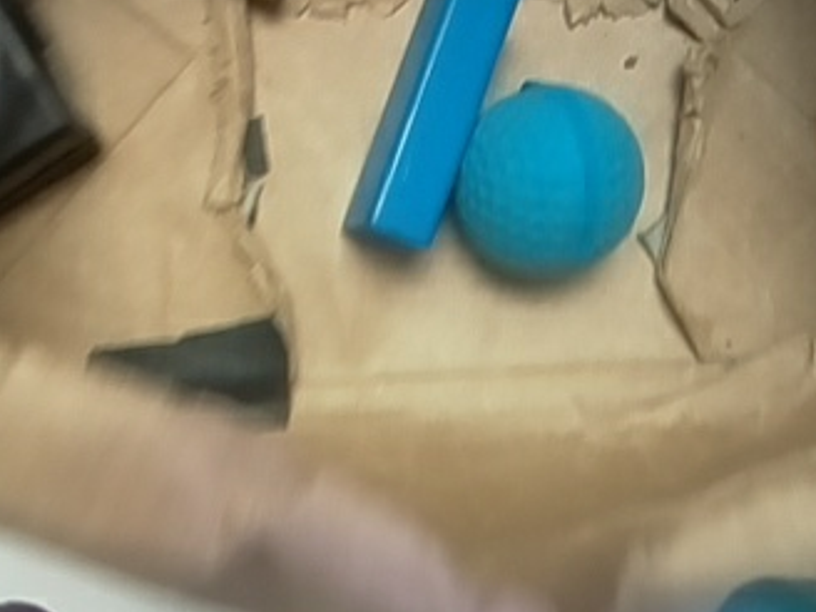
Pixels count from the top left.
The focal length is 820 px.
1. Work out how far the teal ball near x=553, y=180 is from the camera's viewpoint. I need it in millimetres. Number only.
164
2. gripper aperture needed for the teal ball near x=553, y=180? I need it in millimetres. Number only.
38
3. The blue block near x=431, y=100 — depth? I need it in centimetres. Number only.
16.8
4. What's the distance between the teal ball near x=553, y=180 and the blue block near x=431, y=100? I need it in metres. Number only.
0.030
